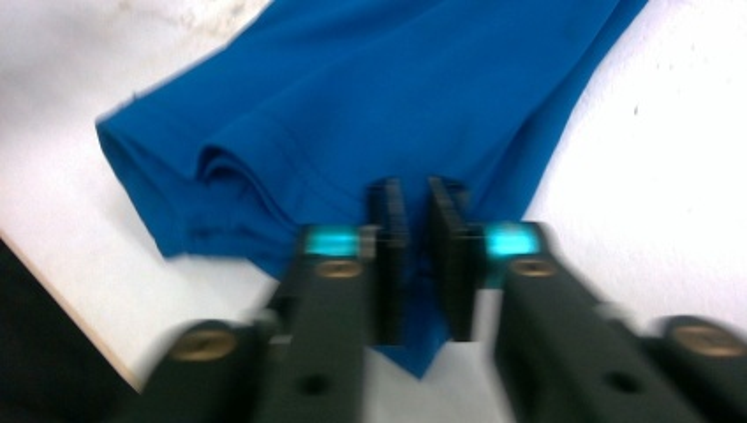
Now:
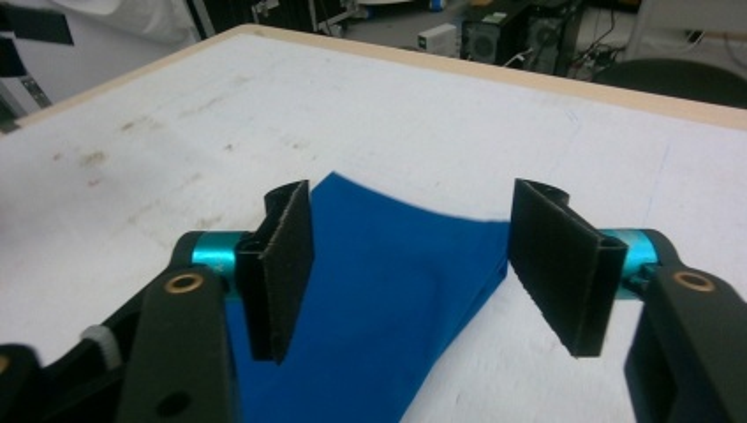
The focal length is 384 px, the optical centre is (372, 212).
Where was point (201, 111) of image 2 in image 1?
out of view
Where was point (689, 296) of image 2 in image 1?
on the gripper
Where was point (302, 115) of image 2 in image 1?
out of view
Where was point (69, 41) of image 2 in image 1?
out of view
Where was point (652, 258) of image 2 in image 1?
on the gripper
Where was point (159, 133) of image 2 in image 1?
out of view
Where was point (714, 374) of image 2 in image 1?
on the gripper
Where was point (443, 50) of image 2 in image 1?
out of view
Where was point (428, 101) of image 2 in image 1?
out of view
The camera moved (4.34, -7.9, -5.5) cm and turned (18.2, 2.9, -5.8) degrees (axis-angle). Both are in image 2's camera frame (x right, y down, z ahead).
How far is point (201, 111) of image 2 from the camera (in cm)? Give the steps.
Same point in image 1: out of view, so can't triangulate
Depth by eye ≈ 47.7 cm
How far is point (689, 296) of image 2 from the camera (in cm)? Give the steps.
Same point in image 1: it moves with the camera, so can't triangulate
Depth by eye ≈ 6.3 cm
